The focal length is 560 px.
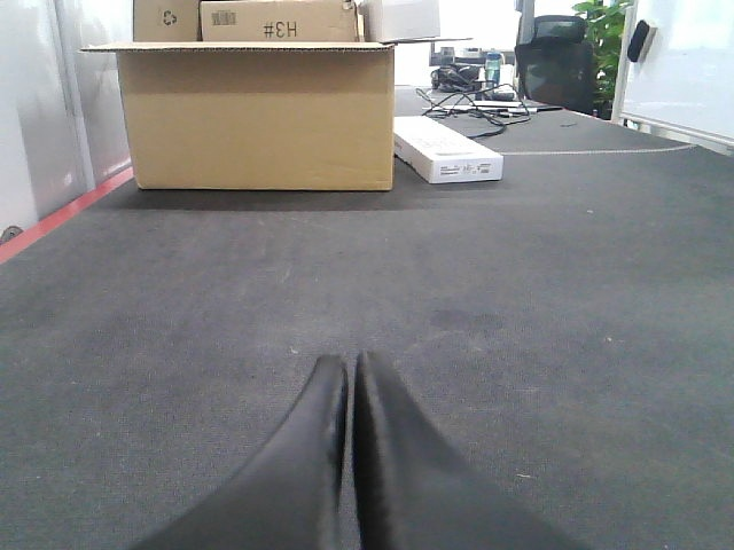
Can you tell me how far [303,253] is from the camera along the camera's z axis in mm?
709

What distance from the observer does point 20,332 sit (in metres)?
0.523

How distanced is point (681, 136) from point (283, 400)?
145.3 cm

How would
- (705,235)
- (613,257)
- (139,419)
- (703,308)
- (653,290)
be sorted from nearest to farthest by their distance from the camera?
(139,419) → (703,308) → (653,290) → (613,257) → (705,235)

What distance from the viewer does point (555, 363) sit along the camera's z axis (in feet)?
1.533

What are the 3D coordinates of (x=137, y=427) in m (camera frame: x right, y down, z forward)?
(-0.150, 0.124, 0.395)

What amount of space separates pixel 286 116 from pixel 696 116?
3.524ft

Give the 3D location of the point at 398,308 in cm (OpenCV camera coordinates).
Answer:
(4.5, 5.9, 56.2)

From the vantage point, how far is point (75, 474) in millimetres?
352

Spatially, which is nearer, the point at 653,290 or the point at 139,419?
the point at 139,419

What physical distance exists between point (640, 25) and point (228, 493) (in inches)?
71.92

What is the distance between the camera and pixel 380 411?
91 millimetres

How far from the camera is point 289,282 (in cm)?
62.7

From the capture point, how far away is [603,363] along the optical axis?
467 mm

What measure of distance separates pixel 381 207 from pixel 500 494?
2.753 feet

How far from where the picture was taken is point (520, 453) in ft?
1.208

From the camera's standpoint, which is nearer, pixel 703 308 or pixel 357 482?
pixel 357 482

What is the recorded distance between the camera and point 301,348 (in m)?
0.493

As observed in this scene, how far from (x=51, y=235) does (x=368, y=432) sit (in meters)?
0.803

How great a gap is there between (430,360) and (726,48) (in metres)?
1.261

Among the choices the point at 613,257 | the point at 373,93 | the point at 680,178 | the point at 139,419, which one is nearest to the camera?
the point at 139,419

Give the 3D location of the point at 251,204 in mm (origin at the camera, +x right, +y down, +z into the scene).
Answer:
(-166, -74, 924)
